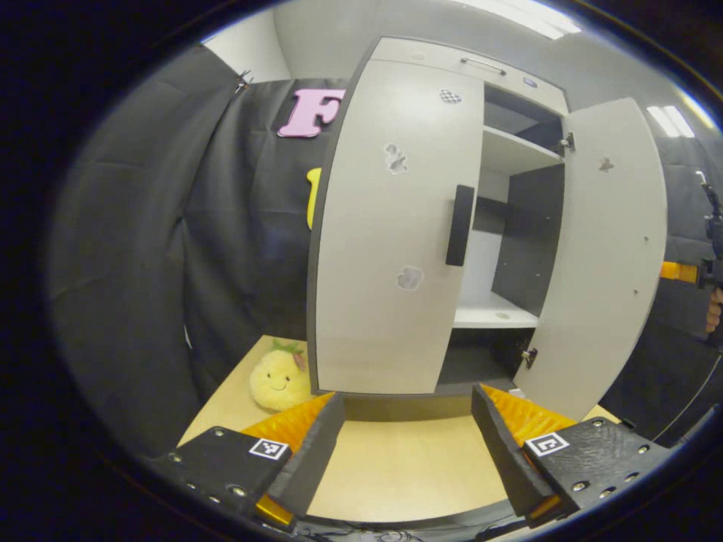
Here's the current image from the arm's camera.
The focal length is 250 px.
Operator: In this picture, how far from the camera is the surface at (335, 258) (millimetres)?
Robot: Around 407 mm.
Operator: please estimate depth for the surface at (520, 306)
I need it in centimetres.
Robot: I'd say 55.4 cm.
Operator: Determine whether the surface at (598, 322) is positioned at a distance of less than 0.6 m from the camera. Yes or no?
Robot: Yes.
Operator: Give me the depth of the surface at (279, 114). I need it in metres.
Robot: About 0.804 m.
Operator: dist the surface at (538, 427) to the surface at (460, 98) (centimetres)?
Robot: 56.1 cm
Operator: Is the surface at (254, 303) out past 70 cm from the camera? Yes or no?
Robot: Yes.
